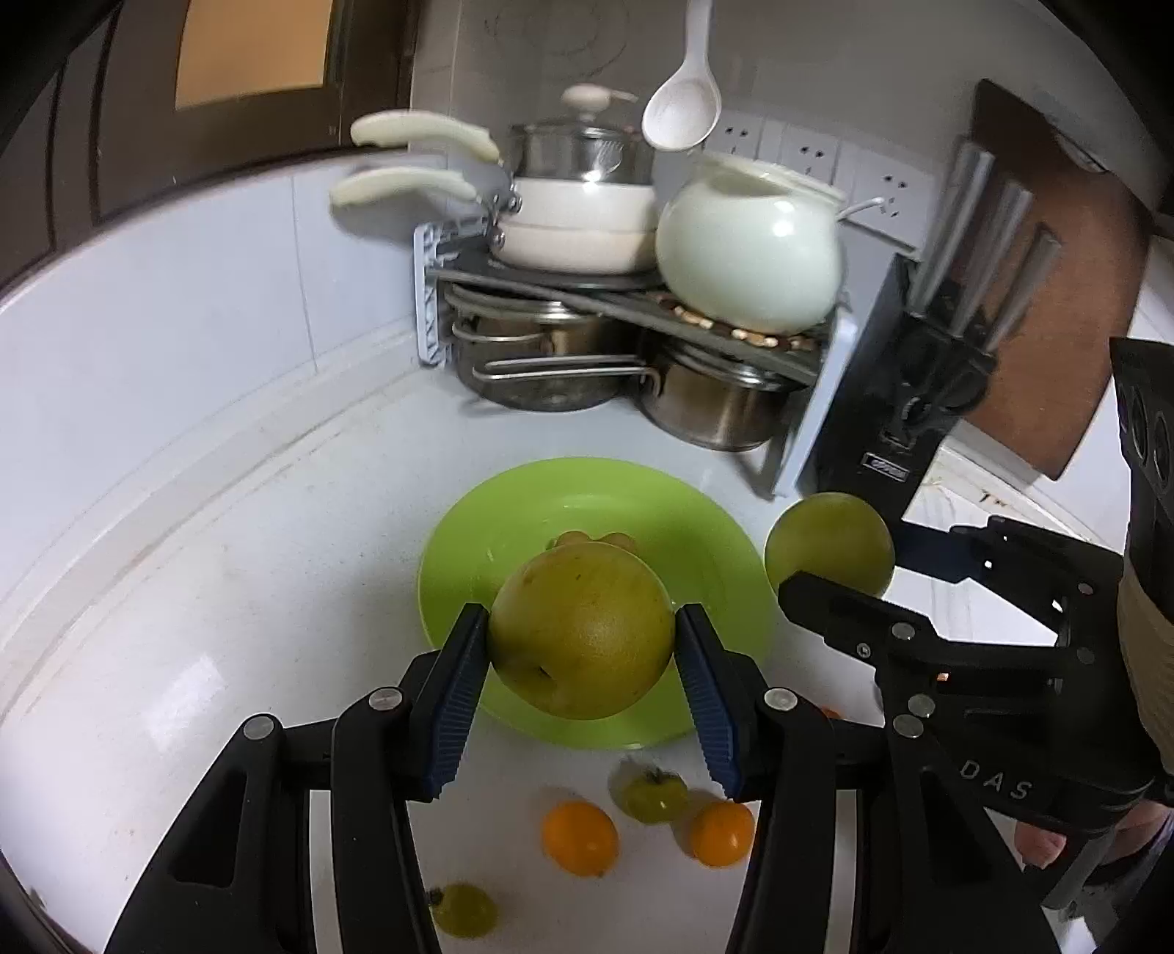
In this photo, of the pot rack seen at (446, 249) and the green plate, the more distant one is the pot rack.
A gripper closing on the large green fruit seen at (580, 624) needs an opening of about 4.6 centimeters.
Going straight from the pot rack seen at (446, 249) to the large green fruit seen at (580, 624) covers 43.0 centimeters.
